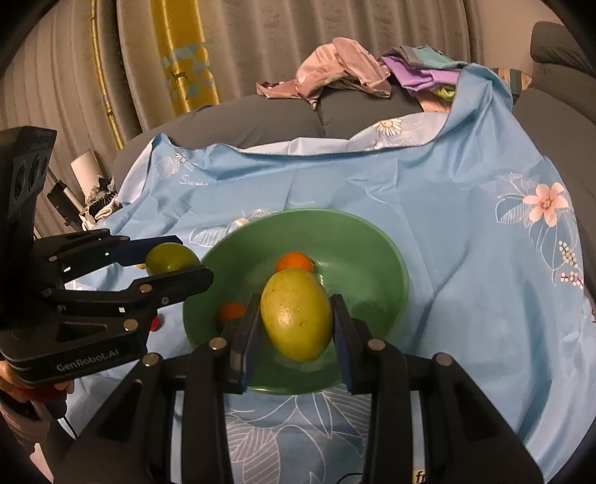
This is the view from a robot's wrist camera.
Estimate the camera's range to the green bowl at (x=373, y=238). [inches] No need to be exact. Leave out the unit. 9
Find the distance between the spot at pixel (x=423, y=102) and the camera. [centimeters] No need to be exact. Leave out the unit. 45
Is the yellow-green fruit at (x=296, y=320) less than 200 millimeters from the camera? yes
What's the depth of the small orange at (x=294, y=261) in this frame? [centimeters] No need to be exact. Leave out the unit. 26
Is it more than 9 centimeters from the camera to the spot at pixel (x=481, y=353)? yes
